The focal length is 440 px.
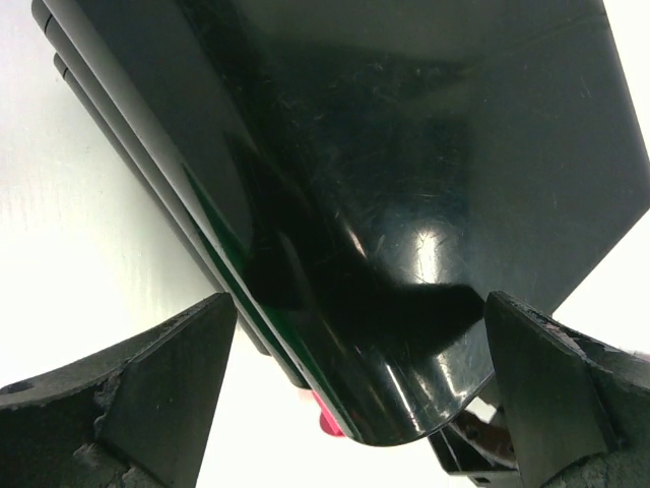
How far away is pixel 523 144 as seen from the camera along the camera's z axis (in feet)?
0.502

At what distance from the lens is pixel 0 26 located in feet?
0.791

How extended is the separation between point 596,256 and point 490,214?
0.203 feet

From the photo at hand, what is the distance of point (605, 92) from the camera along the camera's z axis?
0.171 metres

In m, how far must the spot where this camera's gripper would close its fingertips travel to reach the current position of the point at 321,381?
0.030

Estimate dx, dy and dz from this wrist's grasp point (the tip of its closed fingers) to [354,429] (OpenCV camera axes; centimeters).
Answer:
(-0.1, 4.5, 0.3)

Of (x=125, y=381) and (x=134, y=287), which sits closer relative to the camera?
(x=125, y=381)

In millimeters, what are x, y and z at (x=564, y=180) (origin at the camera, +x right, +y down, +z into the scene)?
(93, -25, 162)

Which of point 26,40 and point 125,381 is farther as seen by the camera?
point 26,40

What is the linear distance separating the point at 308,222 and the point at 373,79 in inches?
1.84

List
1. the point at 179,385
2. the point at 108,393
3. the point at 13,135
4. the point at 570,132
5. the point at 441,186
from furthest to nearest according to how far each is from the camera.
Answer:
the point at 13,135 → the point at 570,132 → the point at 441,186 → the point at 179,385 → the point at 108,393

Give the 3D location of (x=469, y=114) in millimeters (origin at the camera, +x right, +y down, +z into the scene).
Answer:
(49, -43, 143)

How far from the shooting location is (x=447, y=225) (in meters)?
0.141

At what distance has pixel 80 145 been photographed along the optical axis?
0.258 m

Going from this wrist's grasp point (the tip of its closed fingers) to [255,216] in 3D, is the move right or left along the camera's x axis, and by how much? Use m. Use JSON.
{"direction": "left", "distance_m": 0.032}

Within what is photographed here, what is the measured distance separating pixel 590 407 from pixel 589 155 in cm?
12.7

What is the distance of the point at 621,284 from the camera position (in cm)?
47.7

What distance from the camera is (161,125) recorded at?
0.128m

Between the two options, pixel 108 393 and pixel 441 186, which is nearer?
pixel 108 393

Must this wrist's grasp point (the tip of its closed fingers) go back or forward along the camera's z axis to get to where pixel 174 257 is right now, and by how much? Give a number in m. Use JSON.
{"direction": "forward", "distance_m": 0.132}

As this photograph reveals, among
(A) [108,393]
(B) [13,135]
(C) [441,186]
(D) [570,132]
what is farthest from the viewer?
(B) [13,135]

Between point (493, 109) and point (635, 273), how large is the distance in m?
0.469

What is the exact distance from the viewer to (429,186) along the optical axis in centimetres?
13.8

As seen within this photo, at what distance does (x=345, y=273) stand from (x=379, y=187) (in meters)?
0.028

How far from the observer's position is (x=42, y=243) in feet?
0.832

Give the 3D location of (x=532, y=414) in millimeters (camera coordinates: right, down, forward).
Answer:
(51, 42, 103)
